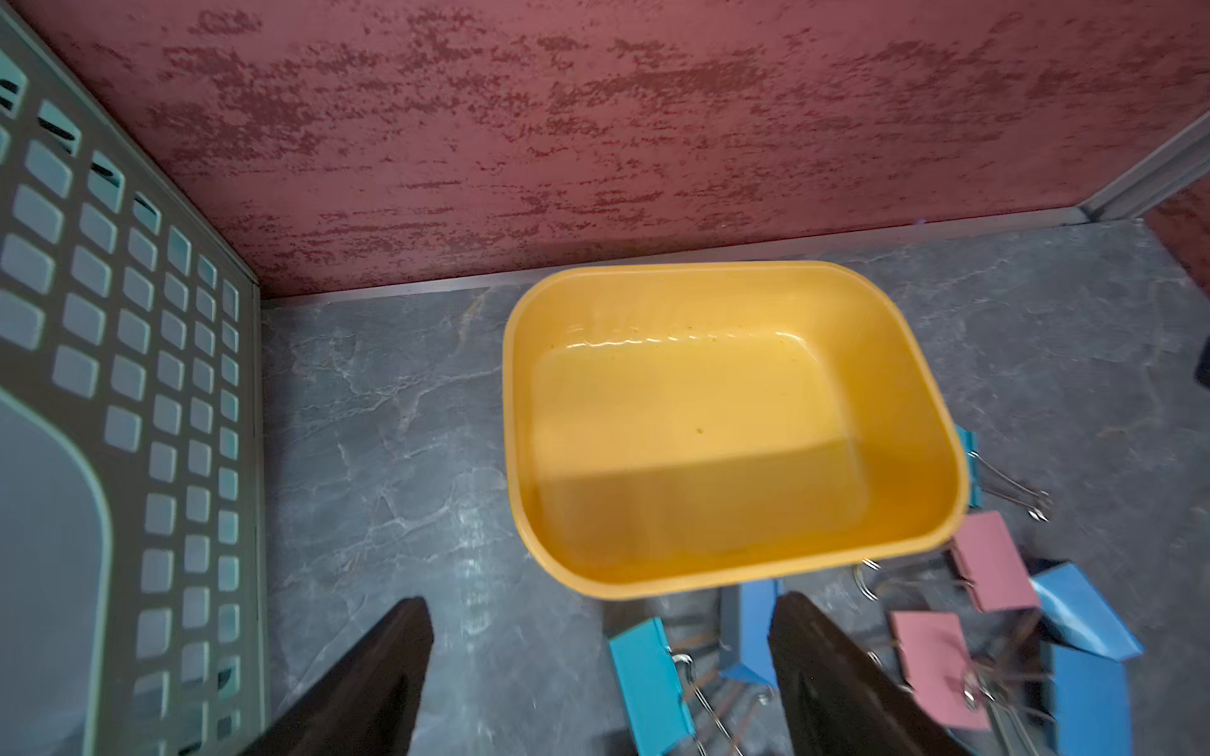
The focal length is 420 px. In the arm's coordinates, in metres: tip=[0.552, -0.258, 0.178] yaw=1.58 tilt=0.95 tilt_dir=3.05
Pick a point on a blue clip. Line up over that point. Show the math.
Blue clip: pixel (662, 722)
Spot straight below the gripper: (563, 610)
Gap right in the picture ~ 0.049 m
Gap up in the picture ~ -0.046 m
Picture right, in the arm's axes = (cos(yaw), sin(yaw)) = (cos(1.58), sin(1.58)) = (-0.009, 1.000)
Picture up, in the arm's axes = (-sin(yaw), cos(yaw)) = (-1.000, -0.009)
Move = gap right * picture right + gap up * picture up = 0.049 * (-0.009, 1.000) + (-0.046) * (-1.000, -0.009) = (0.046, 0.049) m
Goal = tip + move = (0.552, -0.258) + (0.046, 0.049) = (0.598, -0.209) m
Distance to move = sqrt(0.046**2 + 0.049**2) = 0.067 m
Lined up before the move (within 0.02 m)? 0.067 >= 0.02, so no
